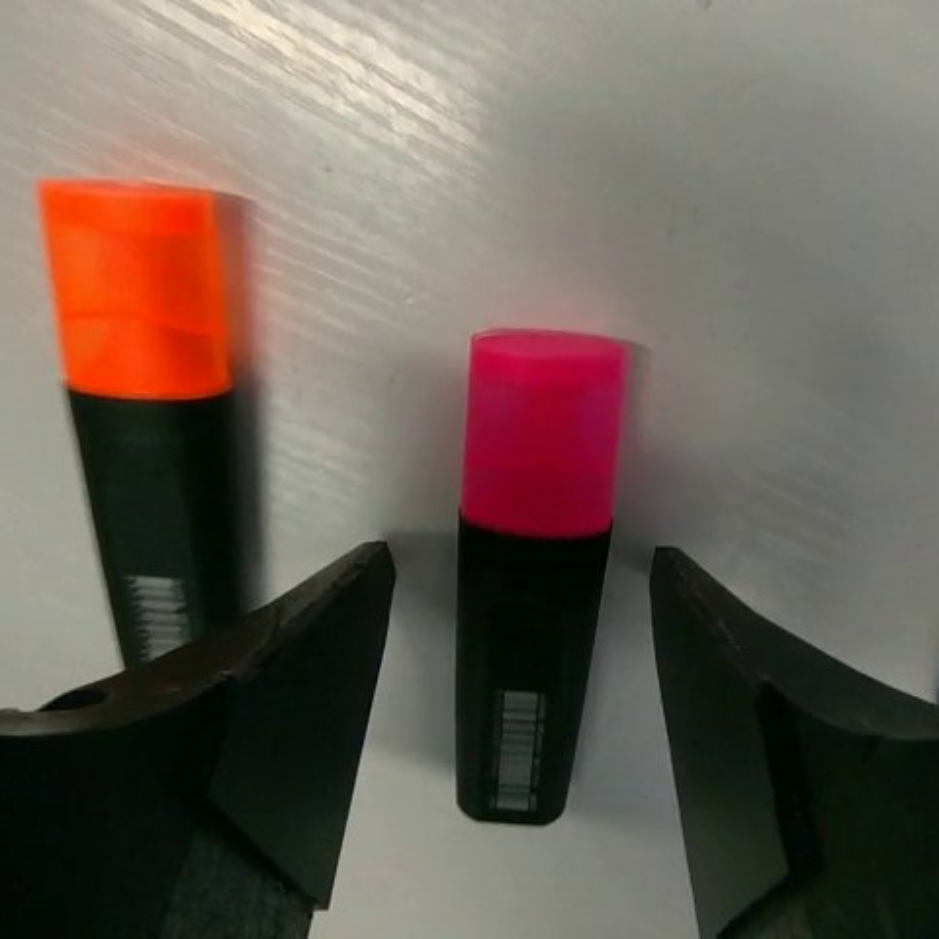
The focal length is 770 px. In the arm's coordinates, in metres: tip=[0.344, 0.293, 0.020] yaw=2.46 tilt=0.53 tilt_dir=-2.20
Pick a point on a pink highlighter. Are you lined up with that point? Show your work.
Pink highlighter: at (544, 390)
Going straight down, the gripper lands at: (517, 562)
Gap right in the picture ≈ 0.005 m
Gap up in the picture ≈ 0.038 m
Picture right, in the arm's axes = (cos(yaw), sin(yaw)) = (cos(2.46), sin(2.46)) = (-0.777, 0.630)
Picture up, in the arm's axes = (-sin(yaw), cos(yaw)) = (-0.630, -0.777)
Move = gap right · picture right + gap up · picture up = 0.005 · (-0.777, 0.630) + 0.038 · (-0.630, -0.777) = (-0.028, -0.026) m
Target = tip + move = (0.344, 0.293) + (-0.028, -0.026) = (0.316, 0.267) m
Distance to move = √((-0.028)² + (-0.026)²) = 0.038 m
Lined up (within 0.02 m)? 0.038 ≥ 0.02, so no
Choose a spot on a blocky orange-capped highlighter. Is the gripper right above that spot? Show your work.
Blocky orange-capped highlighter: at (132, 245)
Going straight down, the gripper lands at: (517, 562)
Gap right in the picture ≈ -0.057 m
Gap up in the picture ≈ 0.061 m
Picture right, in the arm's axes = (cos(yaw), sin(yaw)) = (cos(2.46), sin(2.46)) = (-0.777, 0.630)
Picture up, in the arm's axes = (-sin(yaw), cos(yaw)) = (-0.630, -0.777)
Move = gap right · picture right + gap up · picture up = -0.057 · (-0.777, 0.630) + 0.061 · (-0.630, -0.777) = (0.006, -0.083) m
Target = tip + move = (0.344, 0.293) + (0.006, -0.083) = (0.350, 0.210) m
Distance to move = √(0.006² + (-0.083)²) = 0.083 m
Lined up (within 0.02 m)? 0.083 ≥ 0.02, so no
